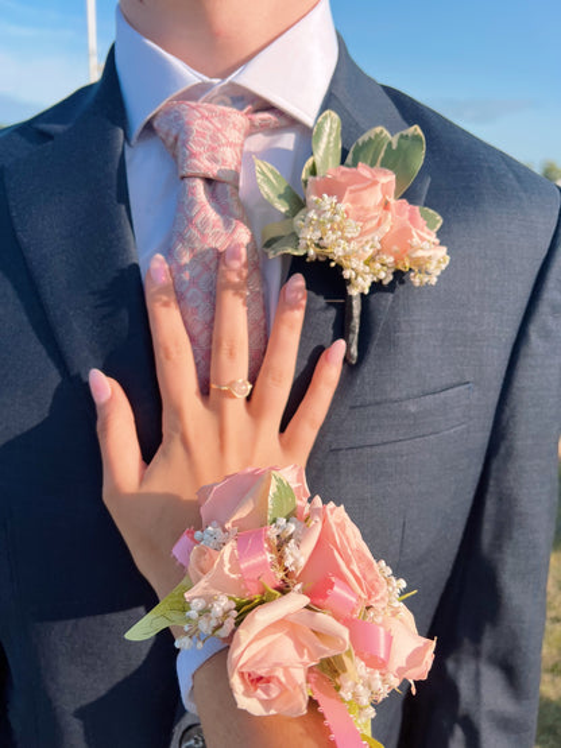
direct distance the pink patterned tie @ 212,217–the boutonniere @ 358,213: 3 inches.
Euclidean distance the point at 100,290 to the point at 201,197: 3 inches.
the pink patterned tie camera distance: 21 inches.
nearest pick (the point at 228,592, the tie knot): The point at 228,592.
